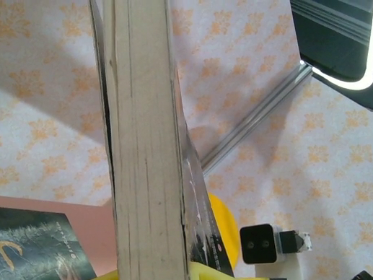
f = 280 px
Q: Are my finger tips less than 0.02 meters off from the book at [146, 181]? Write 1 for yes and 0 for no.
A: 0
